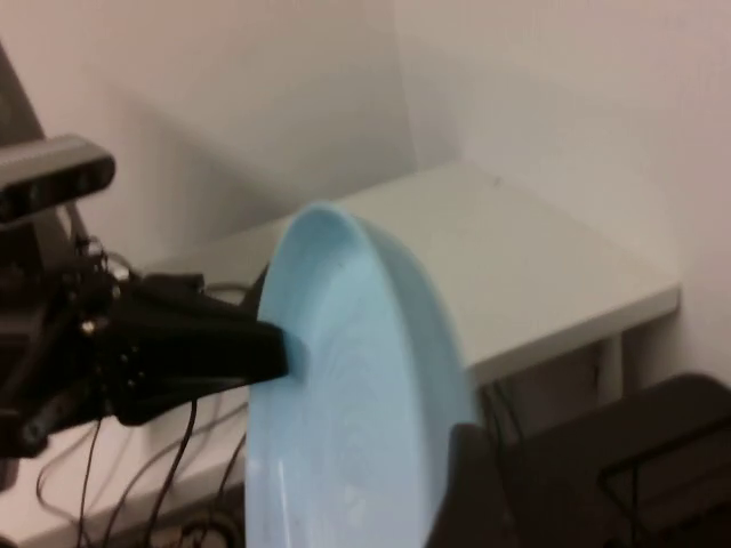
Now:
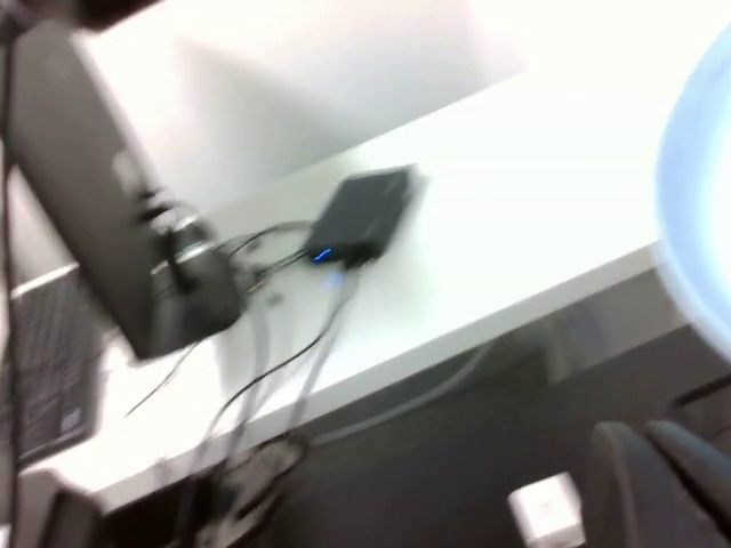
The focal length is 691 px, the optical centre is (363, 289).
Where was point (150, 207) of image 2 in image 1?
[87, 254]
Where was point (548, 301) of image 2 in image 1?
[484, 371]
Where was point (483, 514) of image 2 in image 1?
out of view
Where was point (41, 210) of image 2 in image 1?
out of view
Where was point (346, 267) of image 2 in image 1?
hidden
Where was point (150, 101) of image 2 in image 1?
hidden
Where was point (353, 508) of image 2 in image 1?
out of view
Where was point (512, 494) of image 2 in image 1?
out of view
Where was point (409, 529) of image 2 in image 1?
out of view
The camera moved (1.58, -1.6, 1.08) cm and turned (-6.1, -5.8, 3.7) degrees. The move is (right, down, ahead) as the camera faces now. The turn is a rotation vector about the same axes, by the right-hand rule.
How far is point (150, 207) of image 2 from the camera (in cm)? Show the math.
In image 1: (87, 254)
Lens distortion: small
Without the rotation = (87, 254) rotated by (6.1, 5.8, -3.7) degrees = (159, 197)
Parallax in y = 197 - 207 = -10 px
Pixels from centre = 197 - 289 = -92 px
Depth = (focal length * move down - pixels from centre * move ahead) / parallax = (691 * (-1.6) - (-92) * 1.08) / (-10) = (-1105.6 - (-99.36)) / (-10) = -1006.24 / (-10) = 100.6 cm
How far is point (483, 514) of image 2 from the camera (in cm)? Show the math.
In image 1: out of view, so can't triangulate
Depth ~ 64.7 cm
